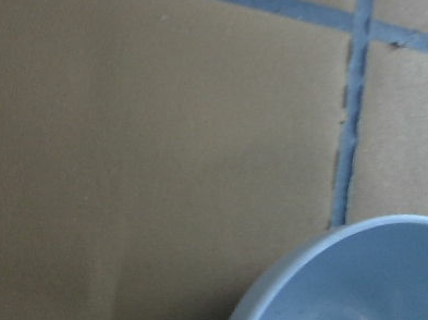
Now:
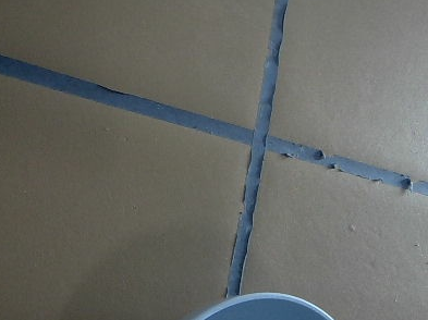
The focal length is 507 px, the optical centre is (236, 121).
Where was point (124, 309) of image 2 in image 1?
[204, 249]
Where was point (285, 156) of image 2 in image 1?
[395, 46]
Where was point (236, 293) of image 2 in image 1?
[344, 223]
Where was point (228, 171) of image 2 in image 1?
[322, 68]
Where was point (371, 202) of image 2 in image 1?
out of view
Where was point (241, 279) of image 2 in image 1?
[347, 206]
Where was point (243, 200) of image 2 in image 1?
[344, 106]
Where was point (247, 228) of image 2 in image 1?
[352, 141]
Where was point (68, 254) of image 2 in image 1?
[126, 182]
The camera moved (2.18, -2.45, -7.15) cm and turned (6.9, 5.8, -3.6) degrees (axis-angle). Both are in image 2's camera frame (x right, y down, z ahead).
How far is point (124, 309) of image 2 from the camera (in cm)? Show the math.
Match in image 1: (204, 249)
Lens distortion: small
Without the rotation = (204, 249) rotated by (-6.9, -5.8, 3.6) degrees = (139, 314)
Shift in x = 139 − 124 = 15 px
Pixels from centre = 139 − 236 = -97 px
Depth = (focal length × move right − pixels from centre × move ahead) / shift = (507 × 2.18 − (-97) × (-7.15)) / 15 = (1105.26 − 693.55) / 15 = 411.71 / 15 = 27.4 cm
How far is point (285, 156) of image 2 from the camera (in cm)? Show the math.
Match in image 1: (395, 46)
Lens distortion: small
Without the rotation = (395, 46) rotated by (-6.9, -5.8, 3.6) degrees = (341, 117)
Shift in x = 341 − 285 = 56 px
Pixels from centre = 341 − 236 = 105 px
Depth = (focal length × move right − pixels from centre × move ahead) / shift = (507 × 2.18 − 105 × (-7.15)) / 56 = (1105.26 − (-750.75)) / 56 = 1856.01 / 56 = 33.1 cm
